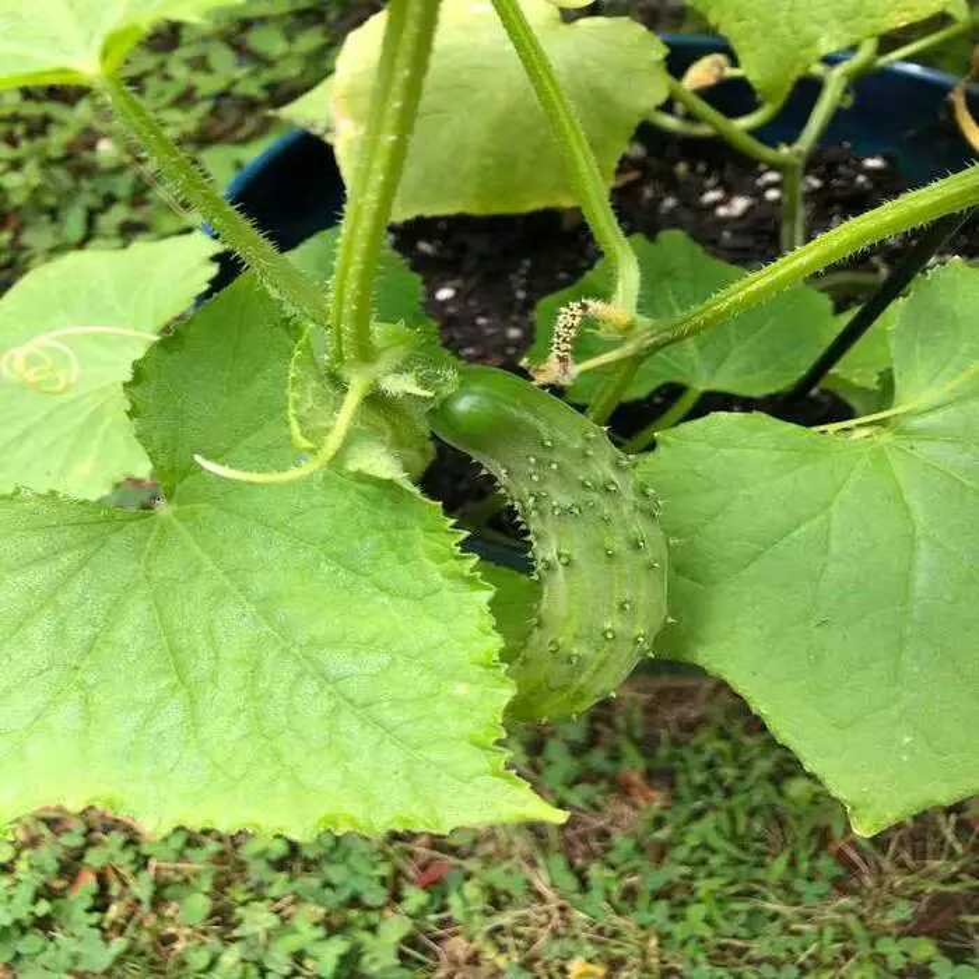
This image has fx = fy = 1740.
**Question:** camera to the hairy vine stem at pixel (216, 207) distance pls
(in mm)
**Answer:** about 458 millimetres

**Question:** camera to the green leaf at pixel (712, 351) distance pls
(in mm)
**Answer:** about 662 millimetres

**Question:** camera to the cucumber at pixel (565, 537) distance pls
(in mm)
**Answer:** about 484 millimetres

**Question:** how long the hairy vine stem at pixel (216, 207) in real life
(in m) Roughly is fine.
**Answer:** about 0.09 metres

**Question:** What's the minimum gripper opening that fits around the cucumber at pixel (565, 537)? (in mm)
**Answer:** about 36 millimetres

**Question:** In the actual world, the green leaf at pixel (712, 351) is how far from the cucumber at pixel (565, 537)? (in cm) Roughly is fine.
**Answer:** about 20 centimetres

